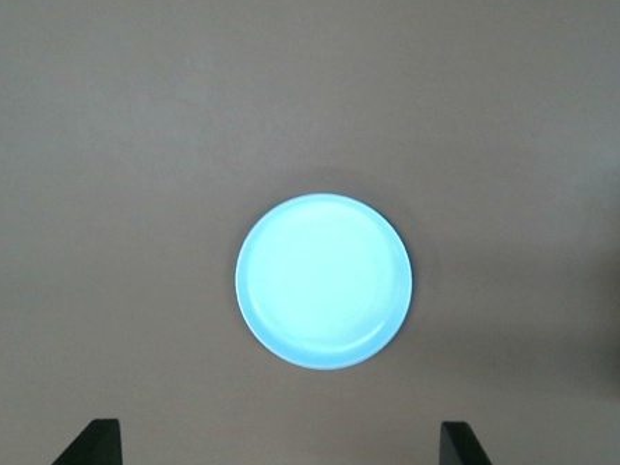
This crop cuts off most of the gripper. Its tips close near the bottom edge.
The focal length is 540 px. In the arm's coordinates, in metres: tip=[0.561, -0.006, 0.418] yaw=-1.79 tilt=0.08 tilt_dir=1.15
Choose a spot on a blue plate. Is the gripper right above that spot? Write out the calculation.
Blue plate: at (324, 272)
Spot straight below the gripper: (335, 277)
Offset right in the image: about -0.012 m
Offset up in the image: about 0.004 m
Image right, in the arm's axes = (cos(yaw), sin(yaw)) = (cos(-1.79), sin(-1.79)) = (-0.217, -0.976)
Image up, in the arm's axes = (-sin(yaw), cos(yaw)) = (0.976, -0.217)
Move = offset right * image right + offset up * image up = -0.012 * (-0.217, -0.976) + 0.004 * (0.976, -0.217) = (0.007, 0.011) m
Target = tip + move = (0.561, -0.006) + (0.007, 0.011) = (0.568, 0.005) m
Distance to move = sqrt(0.007^2 + 0.011^2) = 0.013 m
Lined up (within 0.02 m)? 0.013 < 0.02, so yes
